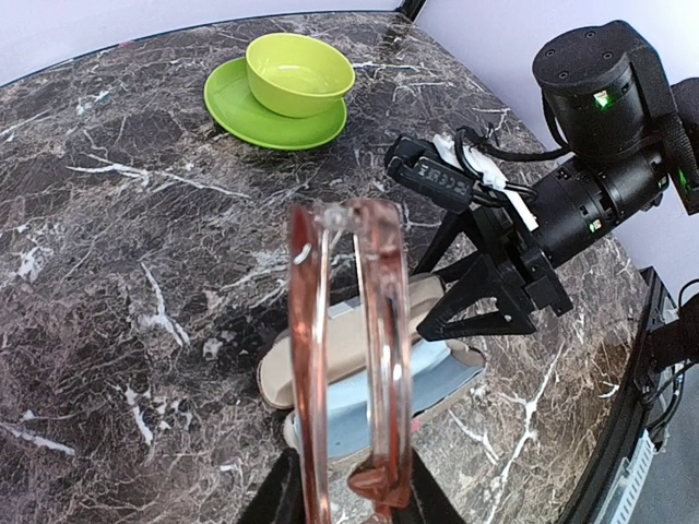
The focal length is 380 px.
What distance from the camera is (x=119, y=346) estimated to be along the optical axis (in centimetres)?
22.0

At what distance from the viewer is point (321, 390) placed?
0.222 feet

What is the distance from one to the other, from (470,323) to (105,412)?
251mm

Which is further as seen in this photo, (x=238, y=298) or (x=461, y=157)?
(x=238, y=298)

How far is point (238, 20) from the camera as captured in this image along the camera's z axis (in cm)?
45.5

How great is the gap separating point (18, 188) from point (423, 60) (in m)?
0.583

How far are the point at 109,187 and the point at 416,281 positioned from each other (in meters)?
0.260

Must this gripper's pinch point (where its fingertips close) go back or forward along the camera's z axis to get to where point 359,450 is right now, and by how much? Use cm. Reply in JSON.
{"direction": "forward", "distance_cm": 13.0}

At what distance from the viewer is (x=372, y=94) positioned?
44.4cm

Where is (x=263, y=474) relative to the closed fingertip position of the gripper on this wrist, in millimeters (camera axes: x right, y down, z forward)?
(-53, 85, 124)

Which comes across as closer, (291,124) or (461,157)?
(461,157)

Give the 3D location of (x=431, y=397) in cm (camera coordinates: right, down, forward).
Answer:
(6.2, 9.0, 23.6)

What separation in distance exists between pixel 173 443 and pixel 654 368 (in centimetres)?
59.5

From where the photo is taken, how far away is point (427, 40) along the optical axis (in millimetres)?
598

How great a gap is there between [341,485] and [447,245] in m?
0.191

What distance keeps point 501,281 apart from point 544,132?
56.2 centimetres

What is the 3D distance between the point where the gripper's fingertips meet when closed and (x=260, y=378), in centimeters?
13.2

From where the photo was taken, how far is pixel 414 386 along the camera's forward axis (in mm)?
255

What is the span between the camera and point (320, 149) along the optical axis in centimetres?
36.5

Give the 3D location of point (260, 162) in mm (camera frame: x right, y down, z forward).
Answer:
(-73, -93, 332)

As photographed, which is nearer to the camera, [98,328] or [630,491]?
[98,328]

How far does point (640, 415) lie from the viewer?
1.197 feet

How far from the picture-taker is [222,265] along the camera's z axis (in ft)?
0.901

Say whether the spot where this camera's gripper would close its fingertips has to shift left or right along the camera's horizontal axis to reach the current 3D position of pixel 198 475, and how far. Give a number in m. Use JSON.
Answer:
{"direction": "left", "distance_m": 0.093}

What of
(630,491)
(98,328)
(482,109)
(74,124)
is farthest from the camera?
(482,109)

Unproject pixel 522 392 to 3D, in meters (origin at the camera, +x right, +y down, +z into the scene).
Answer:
(0.175, 0.124, 0.316)

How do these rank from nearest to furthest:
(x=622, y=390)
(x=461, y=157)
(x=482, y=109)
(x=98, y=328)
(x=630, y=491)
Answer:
(x=461, y=157) < (x=98, y=328) < (x=630, y=491) < (x=622, y=390) < (x=482, y=109)
